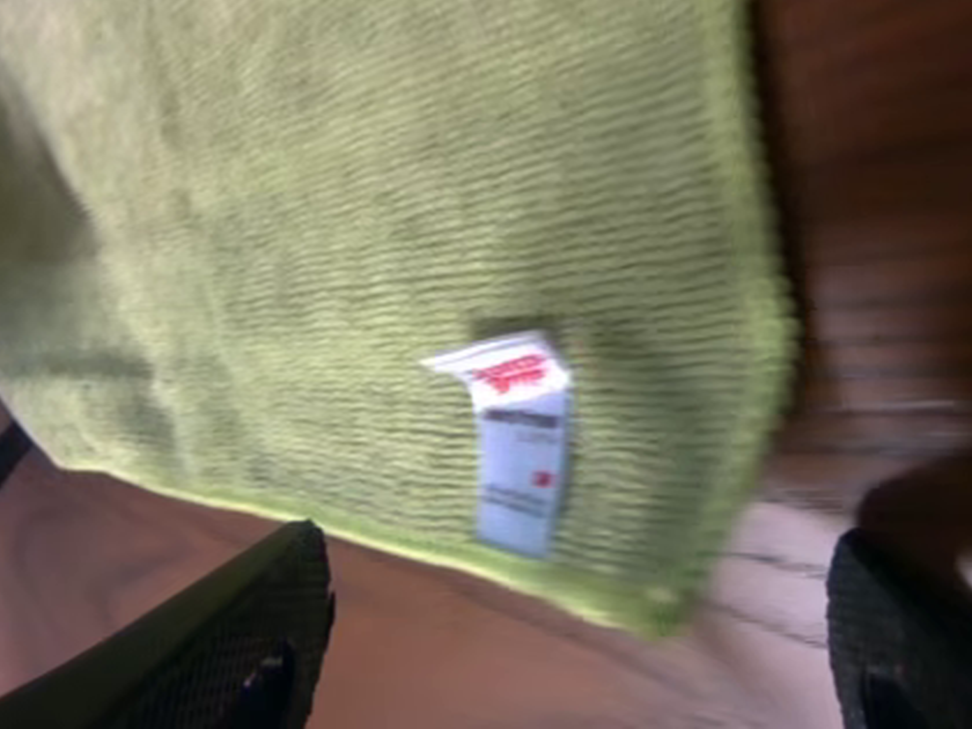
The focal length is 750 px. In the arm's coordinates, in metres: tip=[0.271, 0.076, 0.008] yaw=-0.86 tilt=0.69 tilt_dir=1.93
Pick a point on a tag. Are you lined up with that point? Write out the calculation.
Tag: at (507, 369)
Going straight down, the gripper lands at: (604, 563)
Gap right in the image ~ -0.028 m
Gap up in the image ~ 0.020 m
Image right, in the arm's axes = (cos(yaw), sin(yaw)) = (cos(-0.86), sin(-0.86)) = (0.652, -0.758)
Image up, in the arm's axes = (-sin(yaw), cos(yaw)) = (0.758, 0.652)
Move = gap right * image right + gap up * image up = -0.028 * (0.652, -0.758) + 0.020 * (0.758, 0.652) = (-0.003, 0.034) m
Target = tip + move = (0.271, 0.076) + (-0.003, 0.034) = (0.268, 0.110) m
Distance to move = sqrt((-0.003)**2 + 0.034**2) = 0.034 m
Lined up (within 0.02 m)? 0.034 >= 0.02, so no
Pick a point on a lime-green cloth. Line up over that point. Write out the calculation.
Lime-green cloth: at (359, 142)
Going straight down, the gripper lands at: (604, 563)
Gap right in the image ~ -0.066 m
Gap up in the image ~ 0.055 m
Image right, in the arm's axes = (cos(yaw), sin(yaw)) = (cos(-0.86), sin(-0.86)) = (0.652, -0.758)
Image up, in the arm's axes = (-sin(yaw), cos(yaw)) = (0.758, 0.652)
Move = gap right * image right + gap up * image up = -0.066 * (0.652, -0.758) + 0.055 * (0.758, 0.652) = (-0.001, 0.086) m
Target = tip + move = (0.271, 0.076) + (-0.001, 0.086) = (0.270, 0.162) m
Distance to move = sqrt((-0.001)**2 + 0.086**2) = 0.086 m
Lined up before the move (within 0.02 m)? 0.086 >= 0.02, so no
